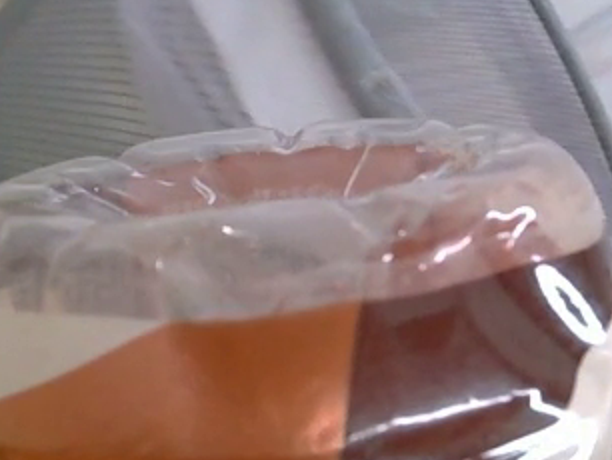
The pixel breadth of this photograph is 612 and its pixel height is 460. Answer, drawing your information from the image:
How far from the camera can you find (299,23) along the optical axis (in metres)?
0.17

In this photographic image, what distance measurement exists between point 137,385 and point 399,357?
0.061ft

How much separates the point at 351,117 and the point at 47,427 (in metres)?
0.13

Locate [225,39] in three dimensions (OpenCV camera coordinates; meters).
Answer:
(-0.019, -0.045, 0.184)

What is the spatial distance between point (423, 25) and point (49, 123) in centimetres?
22.3

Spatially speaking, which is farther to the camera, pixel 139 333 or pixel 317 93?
pixel 317 93

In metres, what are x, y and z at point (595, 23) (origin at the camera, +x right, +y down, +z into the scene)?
(0.265, -0.190, 0.712)

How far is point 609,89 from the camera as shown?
0.71 m

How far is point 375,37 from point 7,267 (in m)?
0.36

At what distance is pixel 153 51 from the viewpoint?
0.20 meters

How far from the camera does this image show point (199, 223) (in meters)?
0.06

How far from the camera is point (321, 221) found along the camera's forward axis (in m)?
0.06

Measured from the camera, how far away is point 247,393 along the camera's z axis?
54 millimetres

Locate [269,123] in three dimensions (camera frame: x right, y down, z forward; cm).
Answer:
(-0.9, -2.5, 18.3)

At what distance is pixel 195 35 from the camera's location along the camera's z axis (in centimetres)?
18.8

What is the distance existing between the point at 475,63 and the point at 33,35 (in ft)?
0.76

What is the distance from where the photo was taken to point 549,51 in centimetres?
38.9

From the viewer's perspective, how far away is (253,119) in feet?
0.61

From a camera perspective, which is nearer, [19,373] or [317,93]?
[19,373]

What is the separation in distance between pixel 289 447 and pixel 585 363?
0.03m

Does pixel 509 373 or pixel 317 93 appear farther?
pixel 317 93
